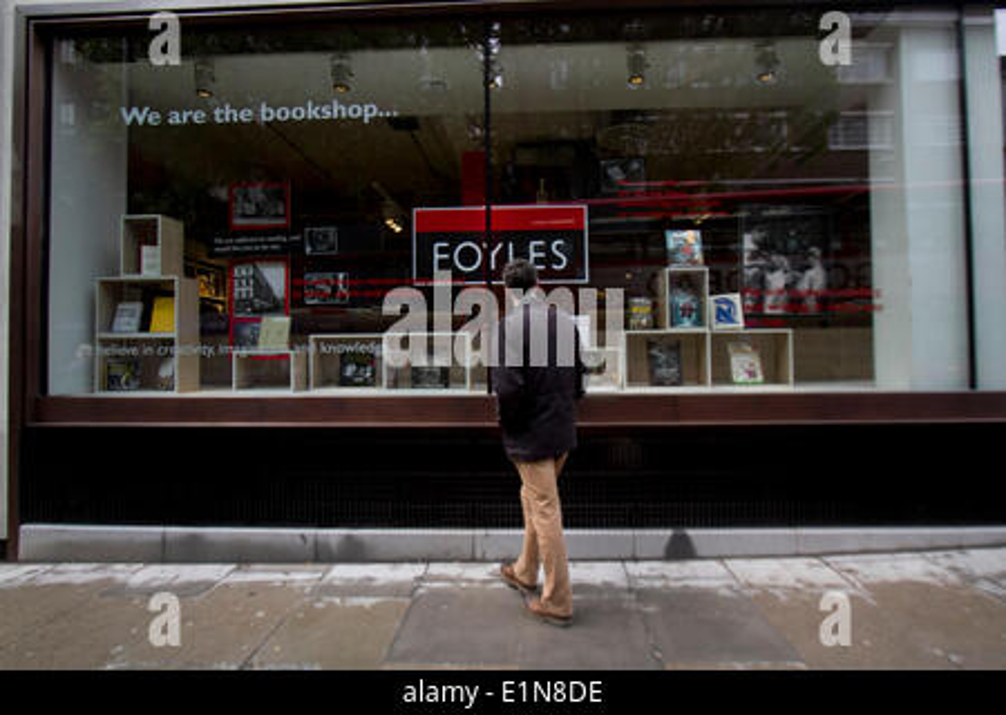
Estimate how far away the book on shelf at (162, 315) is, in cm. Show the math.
Opposite edges: (162, 296), (162, 334)
Real span ≈ 35.8 cm
Span in pixels = 334 − 296 = 38 px
Focal length ≈ 520 px
Depth = focal length × real span / span in pixels = 520 × 35.8 / 38 = 489.9 cm
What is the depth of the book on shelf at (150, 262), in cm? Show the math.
Opposite edges: (150, 244), (150, 275)
Real span ≈ 28.9 cm
Span in pixels = 275 − 244 = 31 px
Depth = focal length × real span / span in pixels = 520 × 28.9 / 31 = 484.8 cm
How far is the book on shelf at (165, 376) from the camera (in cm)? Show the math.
Opposite edges: (166, 357), (165, 390)
Real span ≈ 30.3 cm
Span in pixels = √((166 − 165)² + (390 − 357)²) = 33 px
Depth = focal length × real span / span in pixels = 520 × 30.3 / 33 = 477.5 cm
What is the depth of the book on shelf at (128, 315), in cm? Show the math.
Opposite edges: (113, 316), (142, 316)
Real span ≈ 27.3 cm
Span in pixels = 142 − 113 = 29 px
Depth = focal length × real span / span in pixels = 520 × 27.3 / 29 = 489.5 cm
